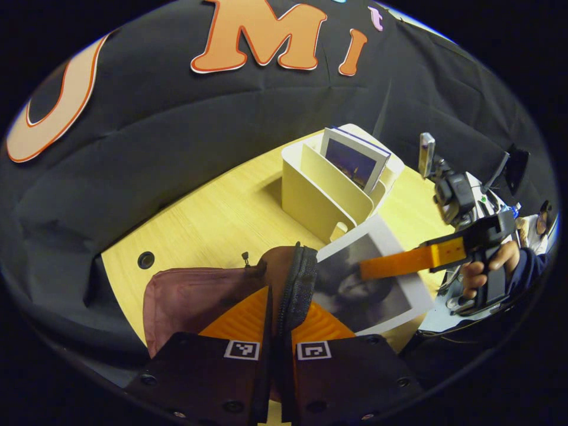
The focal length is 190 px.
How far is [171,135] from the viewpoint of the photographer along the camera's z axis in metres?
0.32

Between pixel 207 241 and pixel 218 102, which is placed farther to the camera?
pixel 207 241

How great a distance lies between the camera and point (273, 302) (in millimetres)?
113

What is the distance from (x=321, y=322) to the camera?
0.299 ft

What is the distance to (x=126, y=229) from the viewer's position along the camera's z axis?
386mm

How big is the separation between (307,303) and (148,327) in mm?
312

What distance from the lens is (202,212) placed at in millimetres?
491

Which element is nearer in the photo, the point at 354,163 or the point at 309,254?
the point at 309,254

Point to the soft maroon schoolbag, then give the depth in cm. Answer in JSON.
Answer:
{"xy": [191, 296], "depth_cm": 27.7}

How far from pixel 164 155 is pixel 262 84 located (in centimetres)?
30.4

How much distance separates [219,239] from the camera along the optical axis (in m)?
0.44

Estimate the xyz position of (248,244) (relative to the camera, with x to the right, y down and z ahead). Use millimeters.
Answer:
(-84, 85, 445)

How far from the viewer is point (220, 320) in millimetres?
86

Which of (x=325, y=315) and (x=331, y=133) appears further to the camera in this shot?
(x=331, y=133)

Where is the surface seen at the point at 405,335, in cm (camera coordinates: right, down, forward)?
(31.8, 34.6, 30.5)

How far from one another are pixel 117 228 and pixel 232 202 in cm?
34.6

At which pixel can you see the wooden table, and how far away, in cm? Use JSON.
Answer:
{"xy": [215, 219], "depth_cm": 48.2}

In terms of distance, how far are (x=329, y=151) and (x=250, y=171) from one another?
0.29 metres

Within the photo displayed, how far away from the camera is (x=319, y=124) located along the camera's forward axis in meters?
0.70
